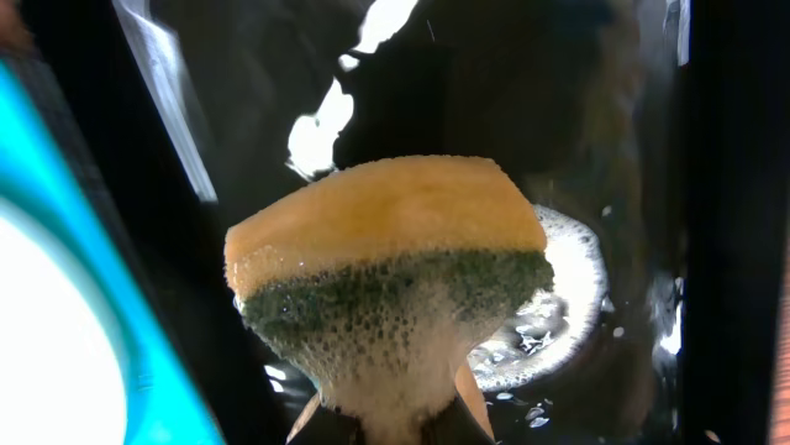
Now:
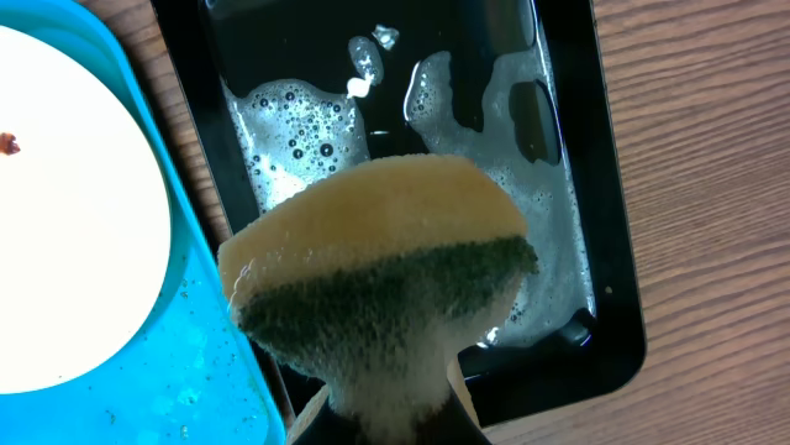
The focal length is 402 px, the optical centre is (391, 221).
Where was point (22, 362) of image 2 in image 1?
out of view
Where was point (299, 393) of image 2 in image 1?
out of view
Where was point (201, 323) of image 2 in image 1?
[176, 419]
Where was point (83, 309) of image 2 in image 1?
[30, 401]
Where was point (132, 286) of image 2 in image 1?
[86, 382]
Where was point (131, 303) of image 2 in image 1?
[87, 400]
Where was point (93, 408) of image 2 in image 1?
out of view
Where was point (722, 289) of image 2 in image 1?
out of view
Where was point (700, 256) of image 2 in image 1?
out of view
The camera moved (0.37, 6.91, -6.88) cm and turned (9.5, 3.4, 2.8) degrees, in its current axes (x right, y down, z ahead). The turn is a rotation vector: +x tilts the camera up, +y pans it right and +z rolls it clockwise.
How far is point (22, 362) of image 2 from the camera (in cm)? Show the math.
In image 1: out of view, so can't triangulate
Depth by eye ≈ 22.7 cm
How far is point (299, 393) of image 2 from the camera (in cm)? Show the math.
In image 1: out of view, so can't triangulate
Depth by eye ≈ 22.0 cm
